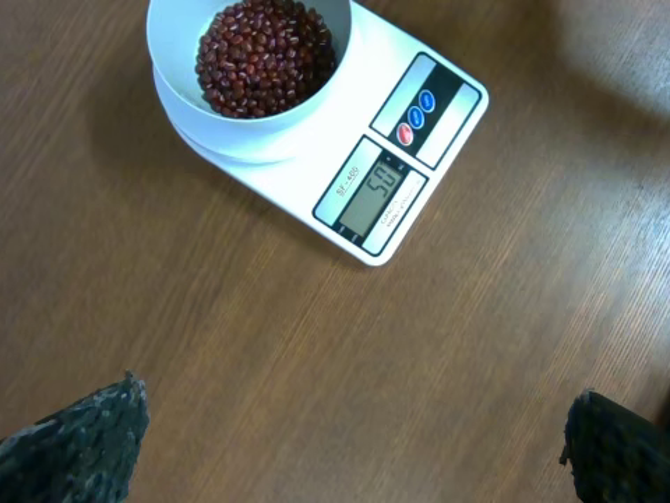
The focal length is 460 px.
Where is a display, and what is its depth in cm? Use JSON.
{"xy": [380, 186], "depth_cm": 31.5}
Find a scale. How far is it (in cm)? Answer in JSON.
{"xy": [398, 113], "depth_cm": 31.9}
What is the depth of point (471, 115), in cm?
32.3
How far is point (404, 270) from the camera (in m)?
0.327
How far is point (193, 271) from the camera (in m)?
0.329
